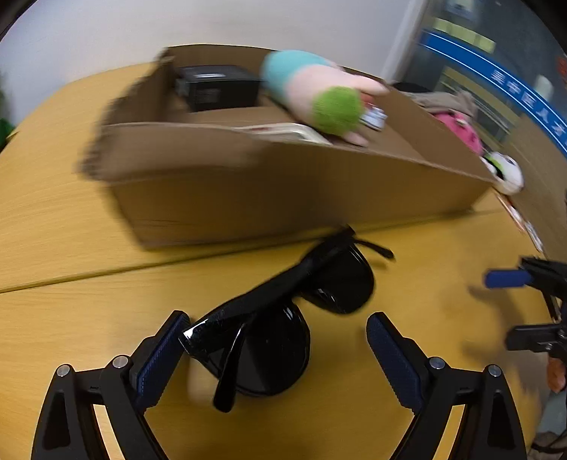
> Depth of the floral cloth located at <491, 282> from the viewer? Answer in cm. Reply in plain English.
This photo doesn't show any floral cloth.
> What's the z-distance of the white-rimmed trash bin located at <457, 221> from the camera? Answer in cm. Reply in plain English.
I don't see any white-rimmed trash bin in this image.
> How far away from the viewer does the cardboard box located at <282, 191> sit? Answer in cm. Reply in plain English.
Approximately 10.9 centimetres.
